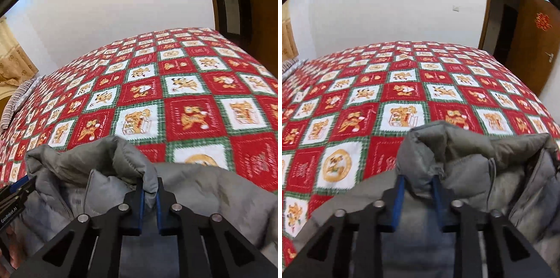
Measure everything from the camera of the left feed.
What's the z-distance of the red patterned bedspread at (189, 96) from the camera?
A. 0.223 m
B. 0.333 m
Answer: A.
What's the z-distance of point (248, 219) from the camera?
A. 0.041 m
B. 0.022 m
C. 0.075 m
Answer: C.
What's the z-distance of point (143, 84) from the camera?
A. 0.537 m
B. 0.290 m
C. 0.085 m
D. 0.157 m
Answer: B.
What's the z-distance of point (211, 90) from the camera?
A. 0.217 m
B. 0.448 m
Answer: A.
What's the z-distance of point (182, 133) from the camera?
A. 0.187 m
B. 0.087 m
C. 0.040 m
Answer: A.
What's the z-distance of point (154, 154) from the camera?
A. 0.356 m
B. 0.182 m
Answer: B.
